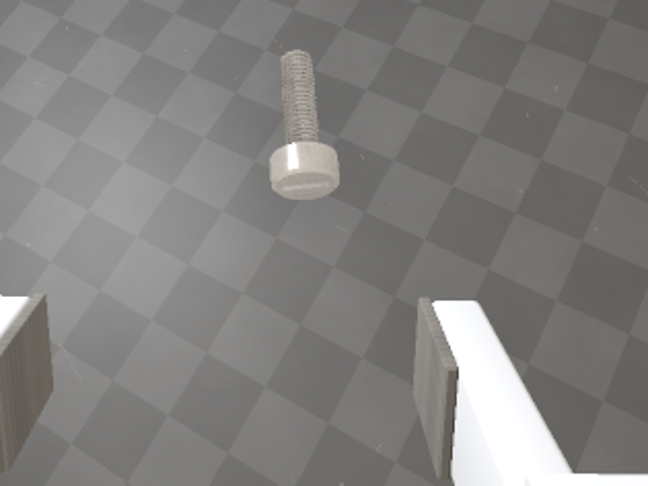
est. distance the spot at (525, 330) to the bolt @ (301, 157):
0.14 m
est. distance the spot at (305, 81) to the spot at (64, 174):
0.16 m
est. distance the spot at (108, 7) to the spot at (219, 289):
0.23 m
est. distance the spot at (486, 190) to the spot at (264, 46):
0.17 m
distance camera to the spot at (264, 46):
0.47 m
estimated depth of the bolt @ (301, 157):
0.40 m
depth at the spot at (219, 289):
0.41 m
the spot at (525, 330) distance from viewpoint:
0.39 m
